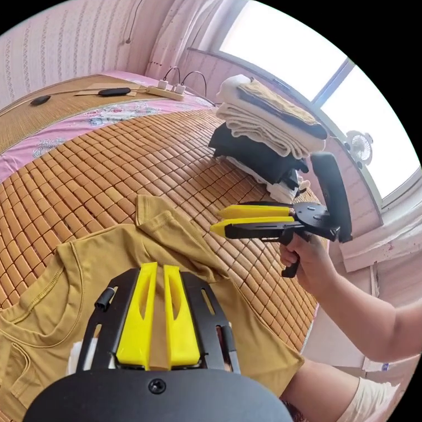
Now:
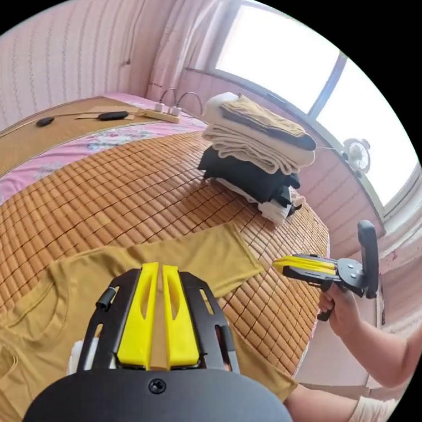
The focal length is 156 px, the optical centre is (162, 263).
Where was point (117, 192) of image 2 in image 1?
[127, 167]
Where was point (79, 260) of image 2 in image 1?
[91, 241]
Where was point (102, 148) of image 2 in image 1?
[106, 123]
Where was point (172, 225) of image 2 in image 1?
[187, 202]
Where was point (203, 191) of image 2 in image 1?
[214, 168]
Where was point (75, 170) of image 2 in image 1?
[79, 145]
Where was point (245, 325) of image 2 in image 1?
[259, 303]
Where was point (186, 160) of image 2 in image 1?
[194, 137]
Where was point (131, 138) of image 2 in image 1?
[136, 113]
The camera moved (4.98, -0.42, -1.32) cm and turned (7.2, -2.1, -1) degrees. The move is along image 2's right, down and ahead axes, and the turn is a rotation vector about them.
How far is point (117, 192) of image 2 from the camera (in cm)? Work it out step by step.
In image 1: (127, 167)
Lens distortion: too large to triangulate
Estimated depth ≈ 38.3 cm
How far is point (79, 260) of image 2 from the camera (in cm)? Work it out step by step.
In image 1: (91, 241)
Lens distortion: too large to triangulate
Estimated depth ≈ 29.7 cm
